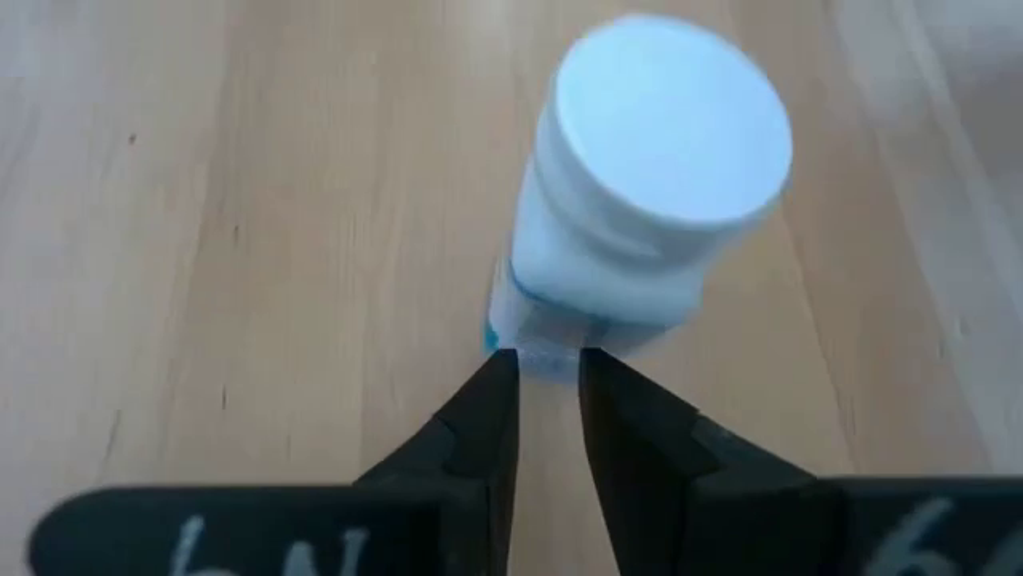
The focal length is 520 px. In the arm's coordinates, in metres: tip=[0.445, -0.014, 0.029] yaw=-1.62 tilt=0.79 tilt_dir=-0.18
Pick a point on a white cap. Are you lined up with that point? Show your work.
White cap: at (649, 202)
Going straight down, the gripper lands at: (558, 368)
Offset right in the image ≈ 0.003 m
Offset up in the image ≈ 0.011 m
Image right, in the arm's axes = (cos(yaw), sin(yaw)) = (cos(-1.62), sin(-1.62)) = (-0.049, -0.999)
Image up, in the arm's axes = (-sin(yaw), cos(yaw)) = (0.999, -0.049)
Move = offset right · image right + offset up · image up = 0.003 · (-0.049, -0.999) + 0.011 · (0.999, -0.049) = (0.011, -0.004) m
Target = tip + move = (0.445, -0.014) + (0.011, -0.004) = (0.456, -0.018) m
Distance to move = √(0.011² + (-0.004)²) = 0.012 m
Lined up (within 0.02 m)? 0.012 < 0.02, so yes
